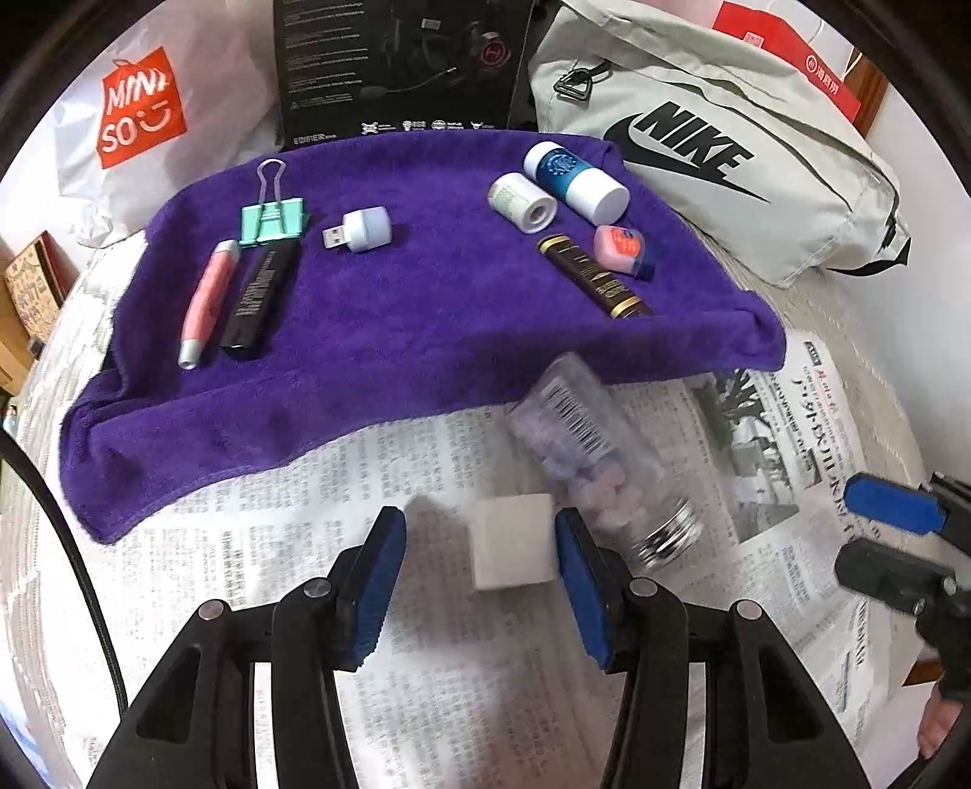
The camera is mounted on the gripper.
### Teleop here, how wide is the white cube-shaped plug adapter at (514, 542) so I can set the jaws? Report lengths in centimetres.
Looks like 2.6 cm.

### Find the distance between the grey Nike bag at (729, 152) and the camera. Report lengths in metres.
0.183 m.

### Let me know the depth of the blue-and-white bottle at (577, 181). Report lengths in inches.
I'd say 7.9 in.

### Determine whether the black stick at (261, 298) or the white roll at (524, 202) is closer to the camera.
The black stick.

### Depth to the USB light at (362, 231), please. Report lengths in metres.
Its depth is about 0.168 m.

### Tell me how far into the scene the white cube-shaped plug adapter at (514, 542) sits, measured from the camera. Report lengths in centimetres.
The camera is 10.7 cm from the white cube-shaped plug adapter at (514, 542).

